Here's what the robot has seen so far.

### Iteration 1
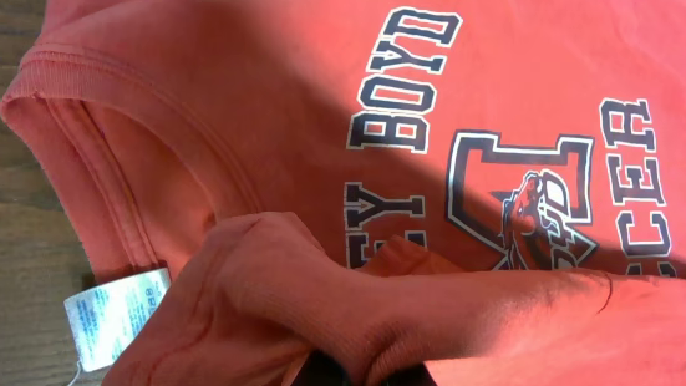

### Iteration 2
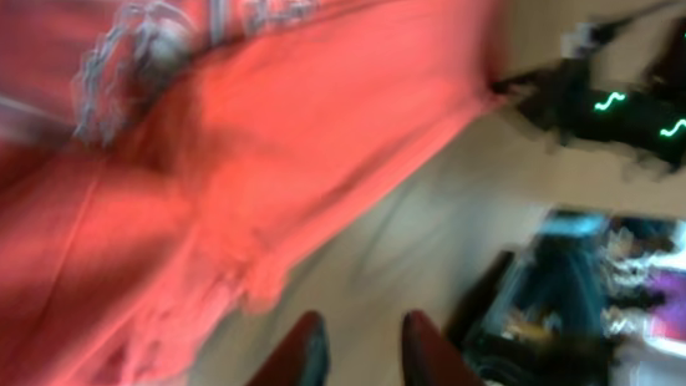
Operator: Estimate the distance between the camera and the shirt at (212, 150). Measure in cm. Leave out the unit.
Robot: 20.4
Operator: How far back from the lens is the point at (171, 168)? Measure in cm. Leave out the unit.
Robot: 18.5
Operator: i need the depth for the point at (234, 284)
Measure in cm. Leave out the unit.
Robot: 22.3
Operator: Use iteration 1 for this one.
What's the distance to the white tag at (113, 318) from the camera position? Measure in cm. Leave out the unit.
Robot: 15.7
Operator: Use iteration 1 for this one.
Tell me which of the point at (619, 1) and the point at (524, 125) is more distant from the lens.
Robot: point at (619, 1)
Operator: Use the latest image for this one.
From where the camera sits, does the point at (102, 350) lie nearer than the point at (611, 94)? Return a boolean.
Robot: True
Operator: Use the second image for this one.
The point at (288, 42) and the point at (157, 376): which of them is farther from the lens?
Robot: point at (288, 42)
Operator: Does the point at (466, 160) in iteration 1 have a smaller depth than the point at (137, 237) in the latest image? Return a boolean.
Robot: False
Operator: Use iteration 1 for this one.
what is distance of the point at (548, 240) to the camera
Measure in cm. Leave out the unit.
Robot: 23.7
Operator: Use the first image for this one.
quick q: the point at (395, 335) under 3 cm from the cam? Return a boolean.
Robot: False
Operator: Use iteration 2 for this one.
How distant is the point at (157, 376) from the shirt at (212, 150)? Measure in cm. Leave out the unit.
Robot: 11.0
